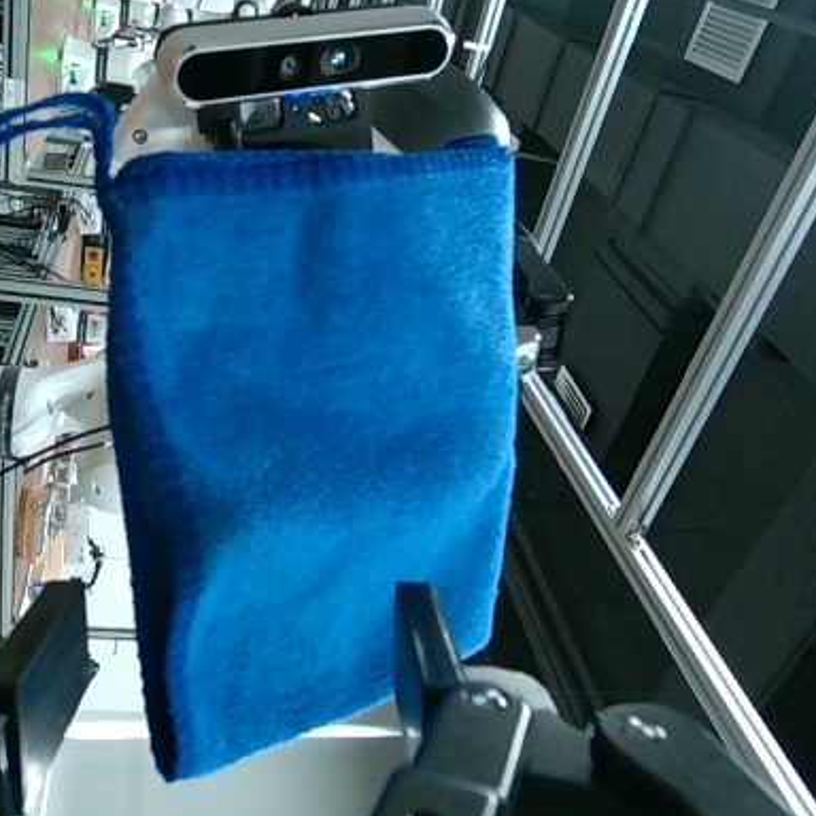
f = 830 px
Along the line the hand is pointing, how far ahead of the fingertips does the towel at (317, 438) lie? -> 1.1 cm
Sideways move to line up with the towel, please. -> 1.6 cm right
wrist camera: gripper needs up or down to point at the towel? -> up
